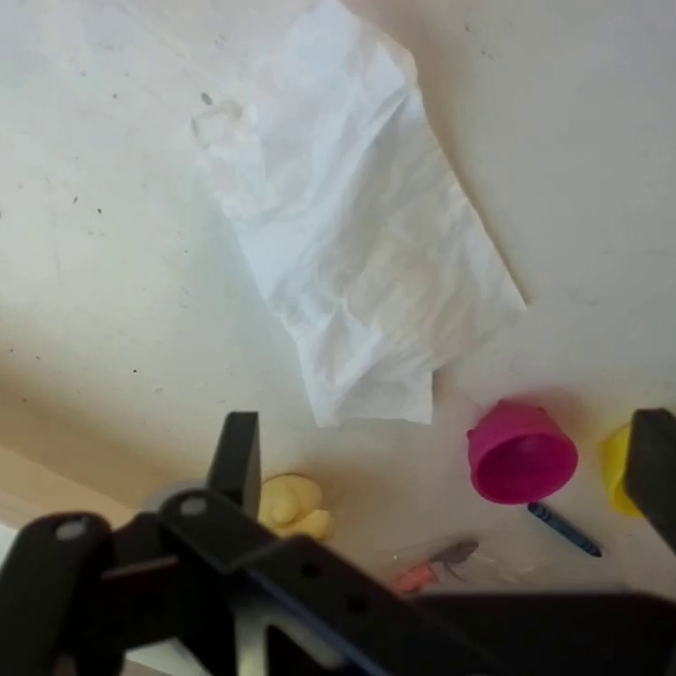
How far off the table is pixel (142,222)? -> 0.000 meters
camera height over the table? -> 0.287 meters
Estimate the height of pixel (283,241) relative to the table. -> 0.028 meters
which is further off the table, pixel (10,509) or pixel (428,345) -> Pixel (10,509)
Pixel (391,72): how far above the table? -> 0.038 meters
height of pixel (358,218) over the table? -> 0.025 meters
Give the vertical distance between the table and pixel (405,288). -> 0.016 meters
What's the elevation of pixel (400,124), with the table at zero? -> 0.030 meters
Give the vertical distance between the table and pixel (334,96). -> 0.031 meters
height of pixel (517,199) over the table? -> 0.000 meters
